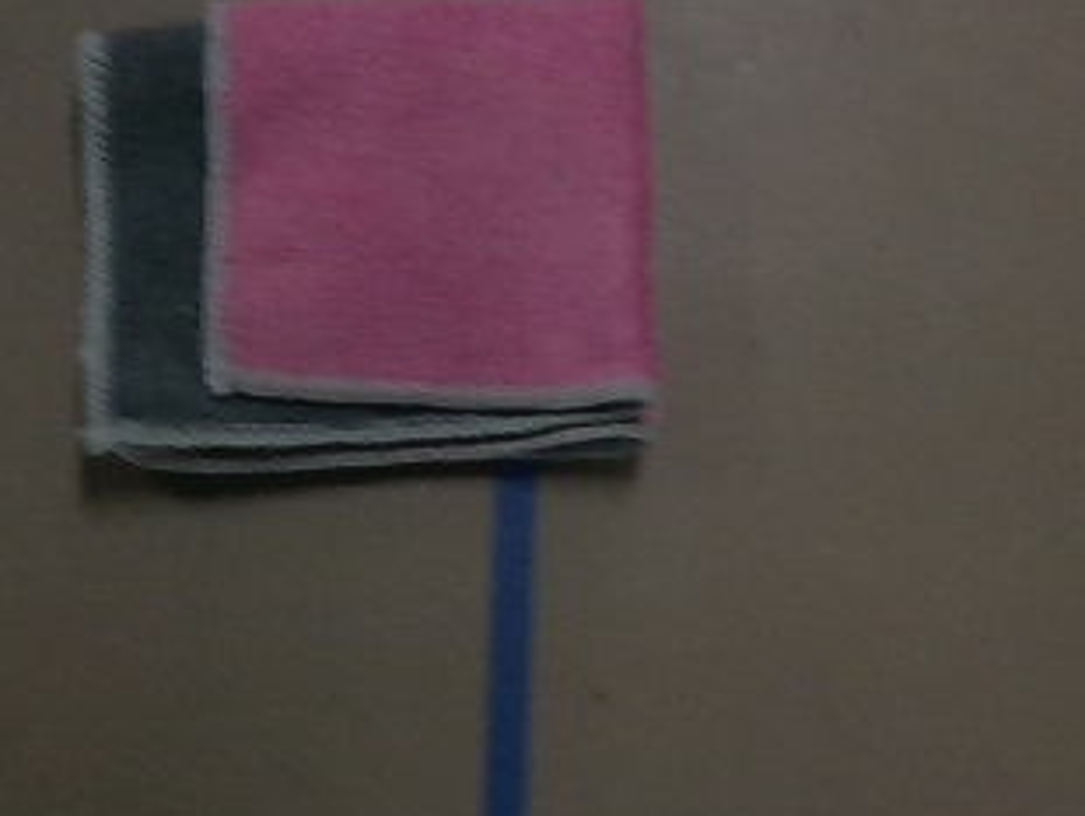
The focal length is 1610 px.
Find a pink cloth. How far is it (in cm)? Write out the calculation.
Position in the image: (432, 197)
Edges: (214, 205), (648, 196)
Span in the image = sqrt((648 - 214)^2 + (205 - 196)^2) = 434 px
Real span: about 10.4 cm
Depth = focal length * real span / span in the image = 1610 * 10.4 / 434 = 38.6 cm
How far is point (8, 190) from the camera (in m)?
0.392
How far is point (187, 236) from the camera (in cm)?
38.0
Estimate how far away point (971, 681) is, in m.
0.377
